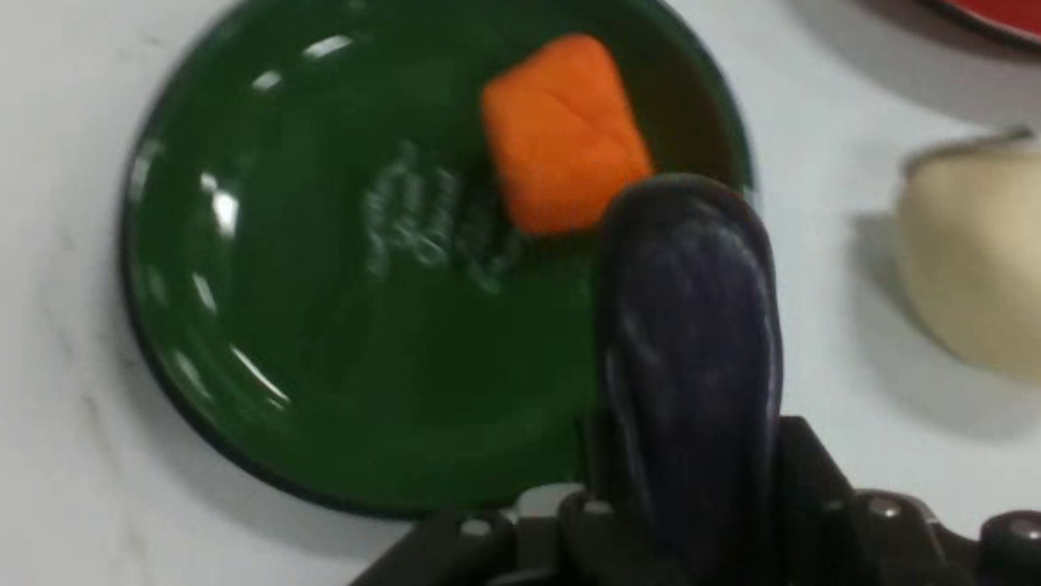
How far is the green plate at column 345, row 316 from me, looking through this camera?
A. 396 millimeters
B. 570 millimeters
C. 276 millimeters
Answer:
A.
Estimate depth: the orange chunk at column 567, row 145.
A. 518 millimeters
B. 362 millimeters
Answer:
B.
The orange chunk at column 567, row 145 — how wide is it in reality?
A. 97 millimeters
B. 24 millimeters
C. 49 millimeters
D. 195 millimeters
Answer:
C.
